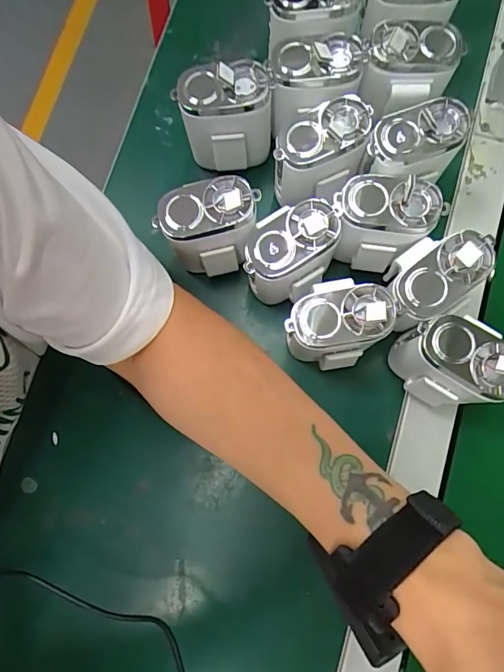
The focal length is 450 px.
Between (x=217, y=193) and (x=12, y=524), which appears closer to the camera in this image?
(x=217, y=193)

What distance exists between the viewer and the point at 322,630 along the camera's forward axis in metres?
0.328

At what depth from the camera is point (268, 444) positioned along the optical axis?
23.6cm

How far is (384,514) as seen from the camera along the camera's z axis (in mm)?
205

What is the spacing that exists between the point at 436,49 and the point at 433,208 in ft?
0.417

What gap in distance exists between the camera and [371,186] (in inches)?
12.05

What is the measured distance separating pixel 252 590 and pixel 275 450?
0.176 metres

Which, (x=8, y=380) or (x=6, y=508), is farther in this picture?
(x=6, y=508)

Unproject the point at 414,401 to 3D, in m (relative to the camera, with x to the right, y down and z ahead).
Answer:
(0.128, 0.052, 0.353)

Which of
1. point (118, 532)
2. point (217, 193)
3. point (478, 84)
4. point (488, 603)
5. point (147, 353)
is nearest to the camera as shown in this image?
point (488, 603)

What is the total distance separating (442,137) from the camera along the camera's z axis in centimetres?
30.9

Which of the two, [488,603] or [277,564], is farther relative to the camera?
[277,564]

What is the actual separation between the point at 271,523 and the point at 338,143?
0.927 ft

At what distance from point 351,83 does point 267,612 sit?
39.5cm

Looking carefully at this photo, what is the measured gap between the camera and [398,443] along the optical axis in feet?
1.177

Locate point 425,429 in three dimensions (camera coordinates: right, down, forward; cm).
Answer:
(13.7, 7.4, 35.4)

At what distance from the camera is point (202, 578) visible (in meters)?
0.351

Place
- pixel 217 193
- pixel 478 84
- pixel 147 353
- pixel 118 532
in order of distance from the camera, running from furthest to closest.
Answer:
pixel 478 84
pixel 118 532
pixel 217 193
pixel 147 353

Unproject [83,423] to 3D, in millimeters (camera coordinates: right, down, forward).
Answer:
(-137, 71, 364)

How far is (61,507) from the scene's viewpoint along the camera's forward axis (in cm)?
35.2

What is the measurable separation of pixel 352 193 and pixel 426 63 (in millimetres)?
114

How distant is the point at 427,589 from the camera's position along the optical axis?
0.596 feet

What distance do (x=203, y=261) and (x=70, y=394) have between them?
154 mm
